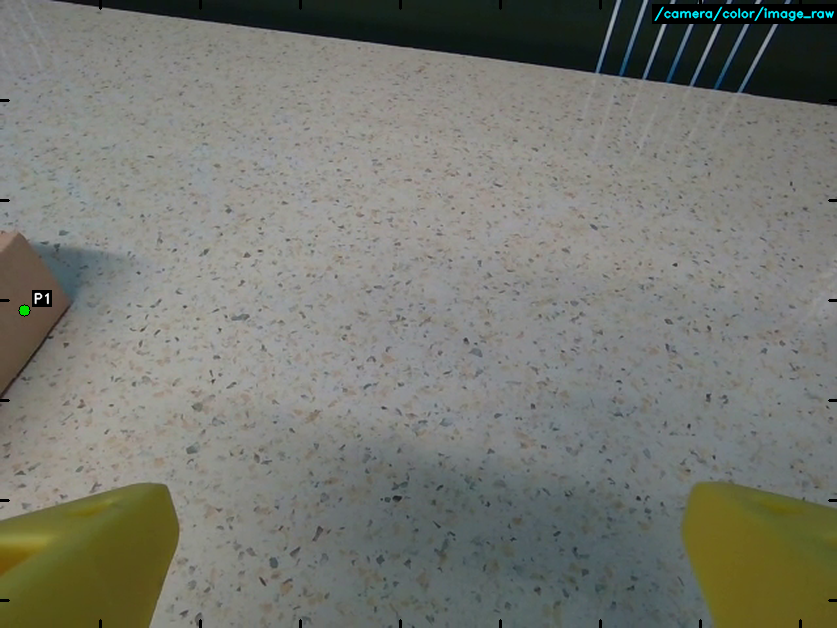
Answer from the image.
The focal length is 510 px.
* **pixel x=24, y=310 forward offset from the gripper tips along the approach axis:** 0.106 metres
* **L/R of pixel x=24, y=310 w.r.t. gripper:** left
